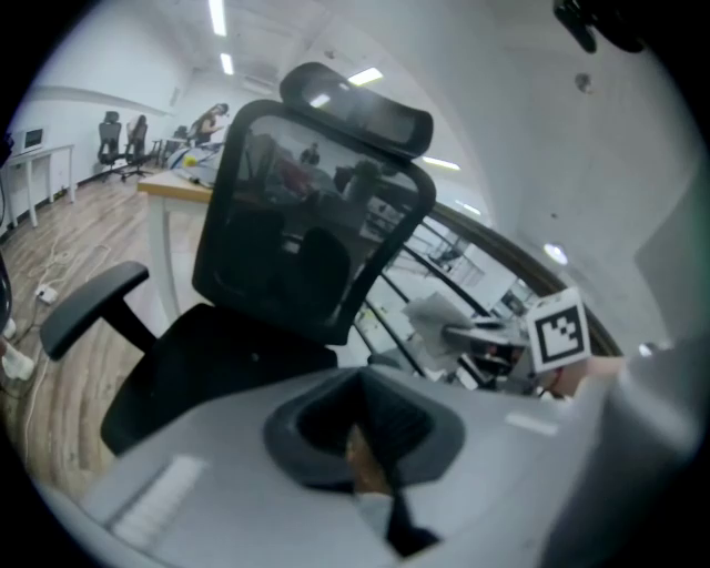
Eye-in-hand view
1. Is the spot at (448, 141) in front of the spot at (447, 168), as seen from the camera? Return a boolean.
True
2. Is the spot at (477, 323) in front of the spot at (213, 367), as seen from the camera? Return a boolean.
True
3. Is the spot at (497, 332) in front of the spot at (358, 246), as seen from the camera? Return a boolean.
True
4. Please report the distance between the lens and the spot at (505, 251). Roughly is fine. Write numbers in words.
Forty centimetres
